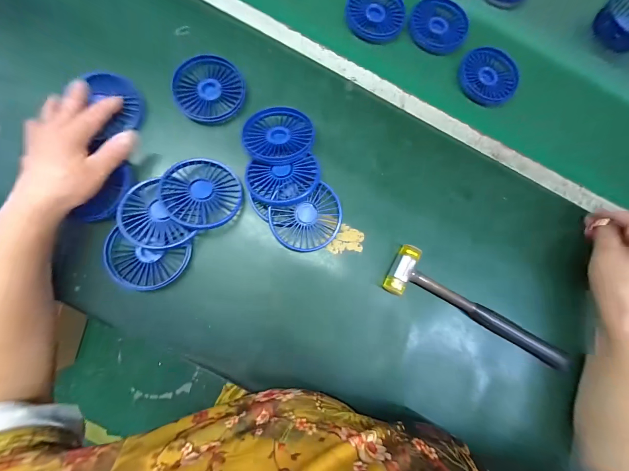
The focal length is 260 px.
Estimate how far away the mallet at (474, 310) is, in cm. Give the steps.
Edges: (385, 277), (570, 364)
Real size ~ 25.2 cm
Size in the image = sqrt((570 - 385)**2 + (364 - 277)**2) = 204 px
Depth = focal length * real size / size in the image = 260 * 25.2 / 204 = 32.1 cm
